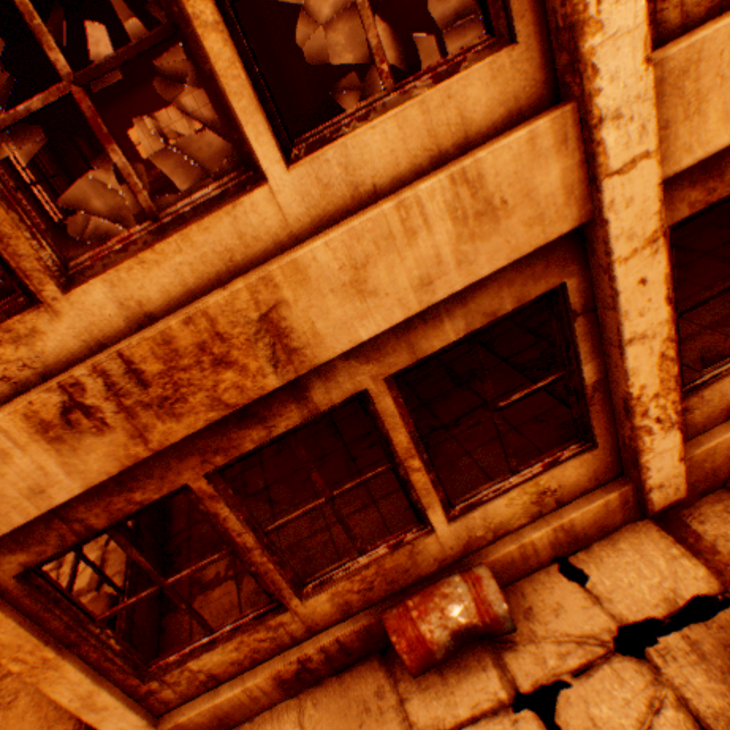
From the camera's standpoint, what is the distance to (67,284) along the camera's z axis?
2634 mm

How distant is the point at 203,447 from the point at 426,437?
3196 millimetres

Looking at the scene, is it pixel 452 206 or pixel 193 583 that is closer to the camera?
pixel 452 206

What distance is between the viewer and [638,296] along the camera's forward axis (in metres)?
3.57

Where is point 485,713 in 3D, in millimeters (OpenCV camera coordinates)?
(879, 2600, 3750)

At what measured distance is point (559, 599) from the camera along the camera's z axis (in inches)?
167

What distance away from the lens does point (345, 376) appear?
3352 mm

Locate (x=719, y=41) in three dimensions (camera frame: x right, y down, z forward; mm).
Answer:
(1903, -1746, 3101)

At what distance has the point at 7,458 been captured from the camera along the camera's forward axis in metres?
2.72

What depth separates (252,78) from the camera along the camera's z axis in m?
2.56

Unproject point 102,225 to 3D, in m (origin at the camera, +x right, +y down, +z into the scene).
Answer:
(-5.72, -3.00, 10.57)

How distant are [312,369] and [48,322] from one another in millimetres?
1554

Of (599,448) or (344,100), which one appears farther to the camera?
(344,100)

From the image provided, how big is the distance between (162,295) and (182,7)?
1.35 m

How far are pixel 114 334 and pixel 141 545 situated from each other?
12.0ft

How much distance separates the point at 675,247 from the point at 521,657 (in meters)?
5.68

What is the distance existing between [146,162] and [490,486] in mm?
25099

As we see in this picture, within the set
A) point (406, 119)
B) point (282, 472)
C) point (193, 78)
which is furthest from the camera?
point (193, 78)

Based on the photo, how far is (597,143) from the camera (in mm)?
3031

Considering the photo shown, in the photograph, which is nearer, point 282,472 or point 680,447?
point 680,447

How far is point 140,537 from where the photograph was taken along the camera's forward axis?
5.49m

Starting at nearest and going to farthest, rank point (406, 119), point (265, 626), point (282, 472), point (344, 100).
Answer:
1. point (406, 119)
2. point (265, 626)
3. point (282, 472)
4. point (344, 100)

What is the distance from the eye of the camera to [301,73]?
9.75 metres
